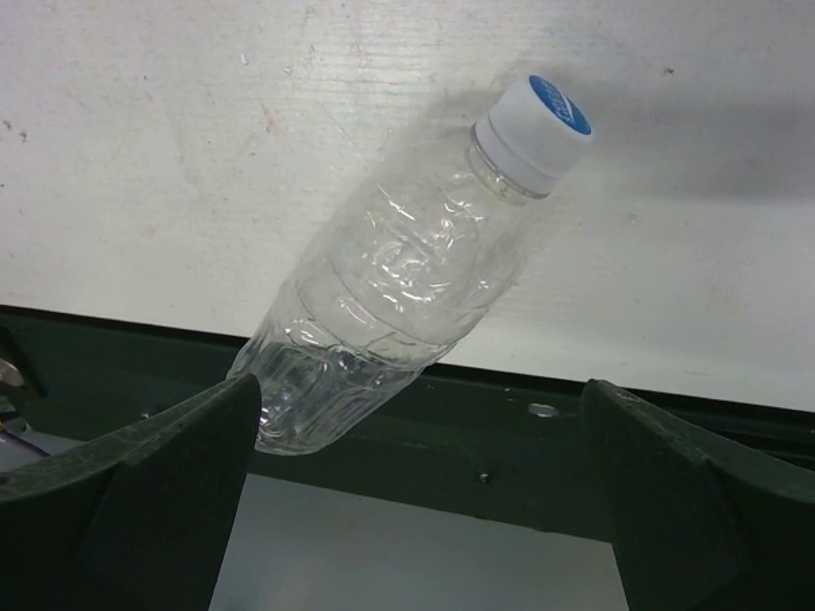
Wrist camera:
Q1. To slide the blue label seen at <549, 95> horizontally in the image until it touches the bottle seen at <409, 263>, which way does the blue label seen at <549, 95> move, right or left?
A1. Left

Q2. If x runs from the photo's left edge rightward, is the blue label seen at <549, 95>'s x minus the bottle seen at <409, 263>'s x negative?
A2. No

